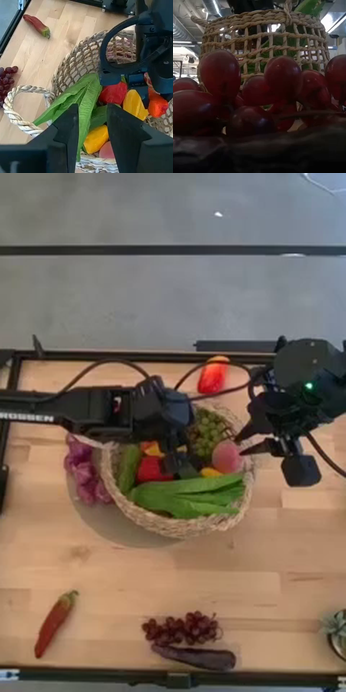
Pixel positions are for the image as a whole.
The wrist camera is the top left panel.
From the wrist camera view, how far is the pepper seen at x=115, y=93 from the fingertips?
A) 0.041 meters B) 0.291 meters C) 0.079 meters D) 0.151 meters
B
